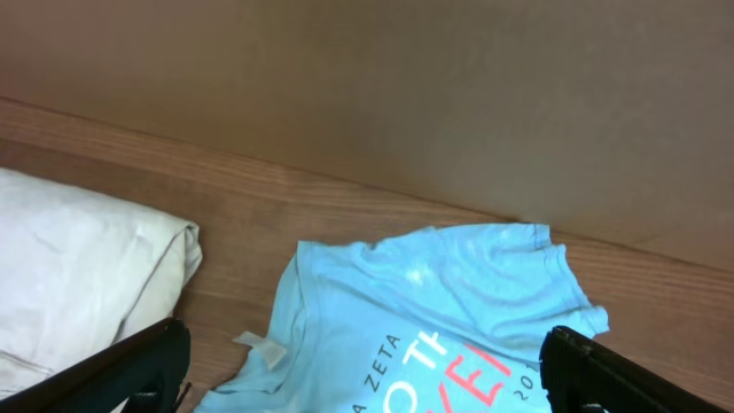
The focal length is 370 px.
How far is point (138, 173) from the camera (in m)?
0.430
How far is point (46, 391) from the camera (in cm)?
5.8
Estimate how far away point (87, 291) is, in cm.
31.3
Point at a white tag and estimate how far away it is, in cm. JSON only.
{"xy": [271, 350], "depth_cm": 37.1}
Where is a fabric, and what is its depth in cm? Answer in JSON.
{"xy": [416, 314], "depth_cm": 40.8}
